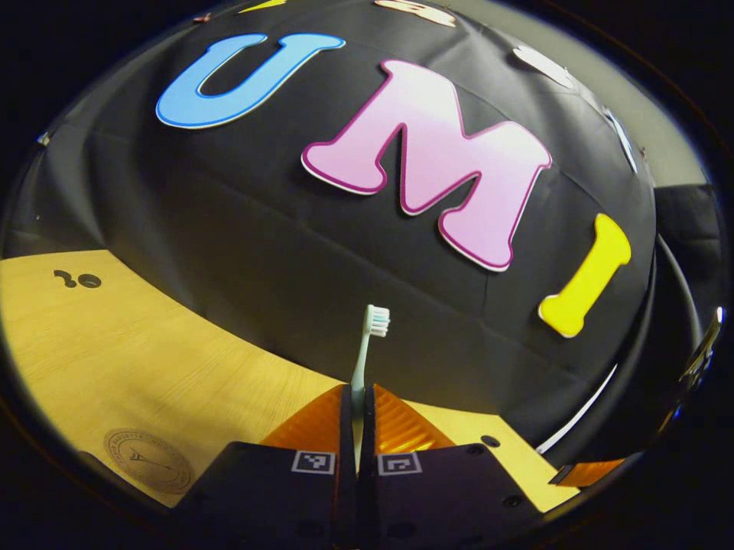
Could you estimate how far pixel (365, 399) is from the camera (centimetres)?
11.7
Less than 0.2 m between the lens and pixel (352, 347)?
No.
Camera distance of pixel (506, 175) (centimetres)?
32.2
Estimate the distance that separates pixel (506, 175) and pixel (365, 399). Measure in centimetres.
40.4
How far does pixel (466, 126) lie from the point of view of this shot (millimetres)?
298
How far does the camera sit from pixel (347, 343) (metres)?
0.380
